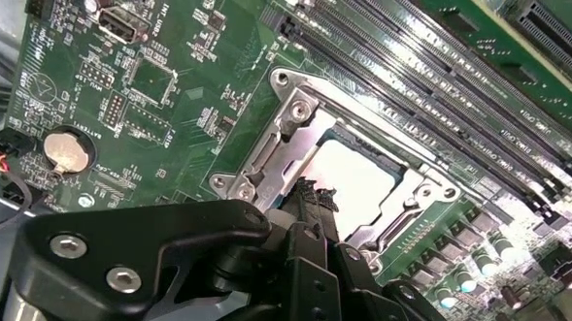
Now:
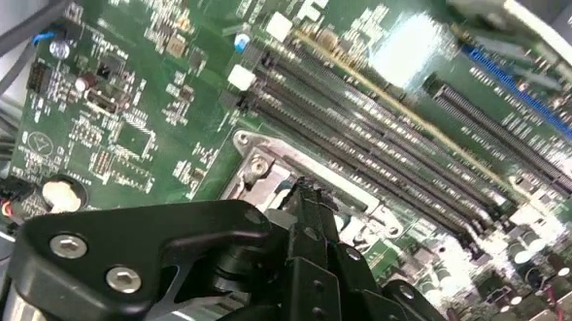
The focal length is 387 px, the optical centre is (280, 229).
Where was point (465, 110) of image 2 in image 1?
[556, 34]
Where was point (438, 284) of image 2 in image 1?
[495, 257]
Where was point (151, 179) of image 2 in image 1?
[170, 131]
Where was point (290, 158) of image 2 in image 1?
[336, 103]
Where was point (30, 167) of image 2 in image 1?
[30, 117]
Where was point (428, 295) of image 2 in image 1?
[483, 271]
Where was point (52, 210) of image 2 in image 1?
[56, 169]
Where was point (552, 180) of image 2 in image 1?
out of view
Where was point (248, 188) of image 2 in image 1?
[285, 140]
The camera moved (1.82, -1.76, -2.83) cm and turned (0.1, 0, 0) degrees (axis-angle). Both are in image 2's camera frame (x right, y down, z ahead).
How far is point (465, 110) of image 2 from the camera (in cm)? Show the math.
Same point in image 1: (556, 34)
Lens distortion: small
With the camera's turn undone = (556, 34) rotated by (-0.1, 0, 0) degrees = (556, 35)
Disparity in x = 556 - 465 = 91 px
Pixels from centre = 556 - 280 = 276 px
Depth = (focal length * move right - pixels from centre * move ahead) / disparity = (387 * 1.82 - 276 * (-2.83)) / 91 = (704.34 - (-781.08)) / 91 = 1485.42 / 91 = 16.3 cm
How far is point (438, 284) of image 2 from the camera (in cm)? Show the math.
Same point in image 1: (495, 257)
Lens distortion: small
With the camera's turn undone = (495, 257) rotated by (-0.1, 0, 0) degrees = (495, 258)
Disparity in x = 495 - 438 = 57 px
Pixels from centre = 495 - 280 = 215 px
Depth = (focal length * move right - pixels from centre * move ahead) / disparity = (387 * 1.82 - 215 * (-2.83)) / 57 = (704.34 - (-608.45)) / 57 = 1312.79 / 57 = 23.0 cm
